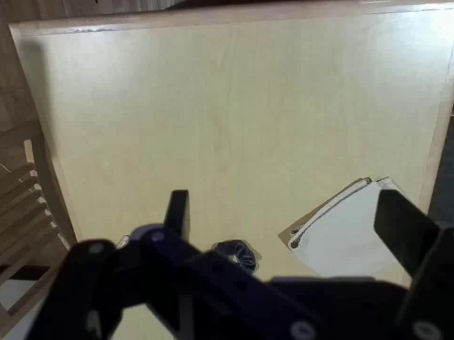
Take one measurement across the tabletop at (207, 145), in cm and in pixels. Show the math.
Physical size ~ 73.9 cm
Endpoints: (52, 156), (447, 130)
Apparent size = sqrt((447 - 52)**2 + (156 - 130)**2) = 396 px
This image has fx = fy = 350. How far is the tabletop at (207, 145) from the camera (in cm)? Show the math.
Depth = focal length * physical size / apparent size = 350 * 73.9 / 396 = 65.3 cm
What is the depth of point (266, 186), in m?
0.674
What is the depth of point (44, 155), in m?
0.995
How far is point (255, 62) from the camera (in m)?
0.572
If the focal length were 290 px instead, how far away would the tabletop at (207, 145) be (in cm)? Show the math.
Depth = focal length * physical size / apparent size = 290 * 73.9 / 396 = 54.1 cm
